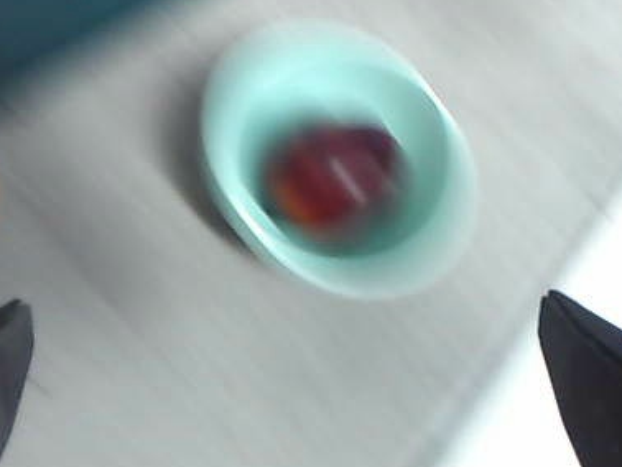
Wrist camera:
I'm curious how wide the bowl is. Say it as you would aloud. Sixteen centimetres
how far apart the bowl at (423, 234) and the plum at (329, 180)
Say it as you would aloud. Five centimetres
